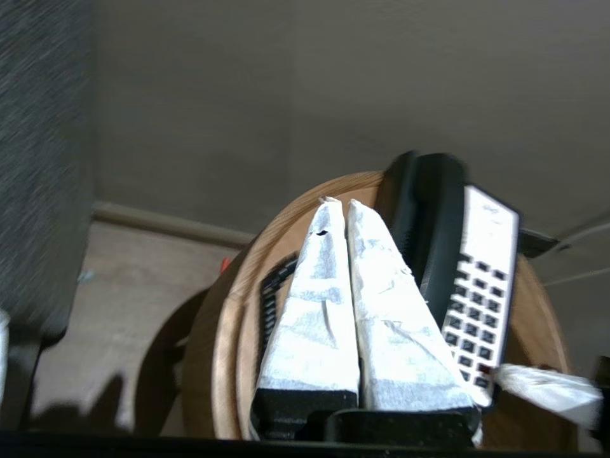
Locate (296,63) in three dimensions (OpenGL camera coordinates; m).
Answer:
(-0.009, 0.169, -0.418)

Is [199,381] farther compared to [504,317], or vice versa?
[504,317]

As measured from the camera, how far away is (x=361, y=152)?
574 mm

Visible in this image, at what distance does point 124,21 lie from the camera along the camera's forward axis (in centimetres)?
37.4

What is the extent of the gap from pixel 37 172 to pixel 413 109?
0.388m

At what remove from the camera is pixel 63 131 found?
0.378 m

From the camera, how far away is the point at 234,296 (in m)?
0.330

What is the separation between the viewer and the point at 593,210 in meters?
0.716

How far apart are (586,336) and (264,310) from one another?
3.277ft

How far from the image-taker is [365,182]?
0.429 meters

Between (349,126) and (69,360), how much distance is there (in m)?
0.659

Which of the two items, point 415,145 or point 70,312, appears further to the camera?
point 70,312

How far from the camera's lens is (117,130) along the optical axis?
0.539m

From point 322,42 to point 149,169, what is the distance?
362mm

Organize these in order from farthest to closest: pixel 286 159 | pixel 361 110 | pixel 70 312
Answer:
pixel 70 312
pixel 286 159
pixel 361 110

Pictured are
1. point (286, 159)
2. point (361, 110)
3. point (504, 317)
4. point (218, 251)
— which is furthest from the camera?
point (218, 251)

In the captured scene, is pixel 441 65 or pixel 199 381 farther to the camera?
pixel 441 65

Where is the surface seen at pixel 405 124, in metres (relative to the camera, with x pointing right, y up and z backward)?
(0.124, 0.130, -0.509)

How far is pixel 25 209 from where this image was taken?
316 millimetres

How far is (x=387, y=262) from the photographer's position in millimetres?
102

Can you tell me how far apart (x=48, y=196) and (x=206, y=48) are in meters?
0.203

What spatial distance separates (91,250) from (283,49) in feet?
2.004

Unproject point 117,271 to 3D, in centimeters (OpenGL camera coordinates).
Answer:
(-37.7, -8.4, -81.9)
